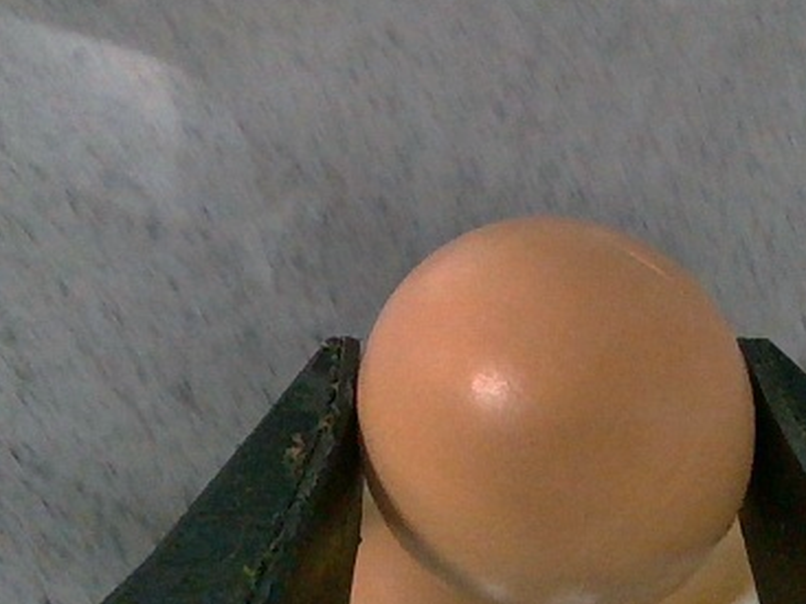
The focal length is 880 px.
Quick check: is the egg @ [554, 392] too wide for fingers that open to 60 mm? Return JSON. -> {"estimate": false}
Is it left or right that the egg needs to move in order to be horizontally centred in the image? Return JSON. -> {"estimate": "left"}
